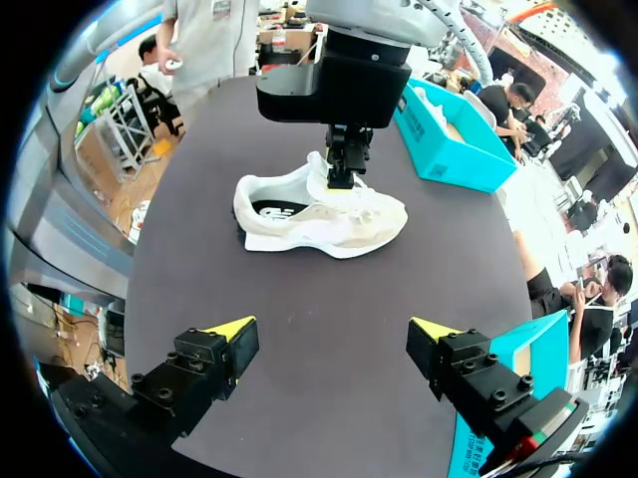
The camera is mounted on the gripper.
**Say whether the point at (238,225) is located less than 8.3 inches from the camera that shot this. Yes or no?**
no

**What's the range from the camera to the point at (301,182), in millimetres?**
307 millimetres

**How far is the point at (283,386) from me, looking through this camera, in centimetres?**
25.8 centimetres

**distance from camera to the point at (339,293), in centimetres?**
33.2 centimetres

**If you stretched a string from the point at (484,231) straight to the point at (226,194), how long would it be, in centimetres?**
61.8 centimetres

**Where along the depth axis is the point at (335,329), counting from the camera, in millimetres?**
308 millimetres

